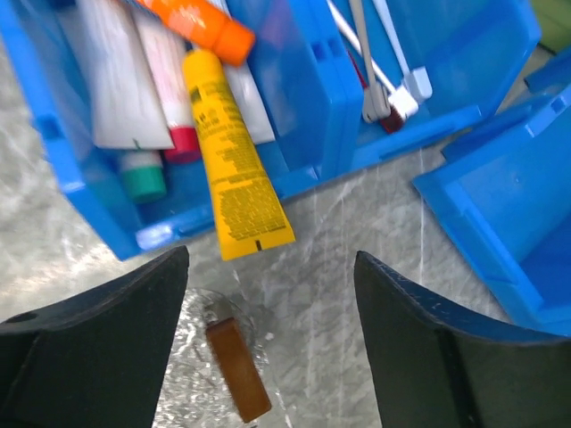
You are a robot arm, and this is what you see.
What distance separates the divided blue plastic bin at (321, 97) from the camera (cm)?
19.8 cm
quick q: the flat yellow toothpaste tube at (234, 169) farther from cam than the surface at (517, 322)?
No
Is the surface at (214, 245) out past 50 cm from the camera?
No
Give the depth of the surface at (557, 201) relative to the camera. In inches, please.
14.1 in
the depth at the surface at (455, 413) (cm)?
6.6 cm
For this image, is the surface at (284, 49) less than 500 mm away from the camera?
Yes
